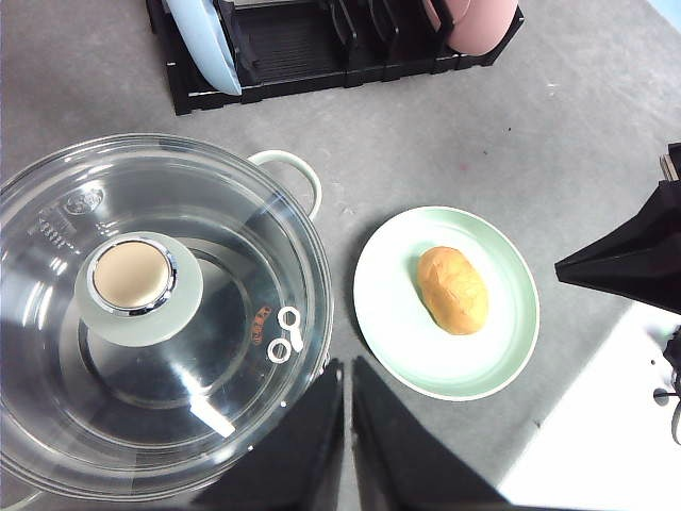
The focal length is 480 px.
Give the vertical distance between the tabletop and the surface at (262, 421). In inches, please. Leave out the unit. 5
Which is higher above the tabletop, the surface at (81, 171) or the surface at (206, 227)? surface at (81, 171)
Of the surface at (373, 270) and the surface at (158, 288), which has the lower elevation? surface at (373, 270)
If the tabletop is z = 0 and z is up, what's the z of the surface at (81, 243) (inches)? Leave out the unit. 3
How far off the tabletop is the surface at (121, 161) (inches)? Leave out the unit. 5
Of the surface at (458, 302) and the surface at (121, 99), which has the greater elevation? surface at (458, 302)
